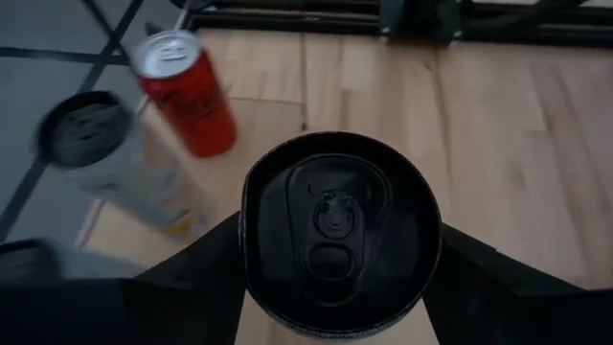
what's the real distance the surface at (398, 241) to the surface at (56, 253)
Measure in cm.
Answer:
Straight line: 16 cm.
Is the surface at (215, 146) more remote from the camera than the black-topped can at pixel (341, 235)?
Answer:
yes
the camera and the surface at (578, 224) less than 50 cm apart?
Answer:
yes
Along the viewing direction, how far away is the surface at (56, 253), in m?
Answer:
0.15 m from the camera.
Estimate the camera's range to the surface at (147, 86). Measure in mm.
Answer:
About 251 mm.
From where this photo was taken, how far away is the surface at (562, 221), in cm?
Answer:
Roughly 35 cm from the viewpoint.
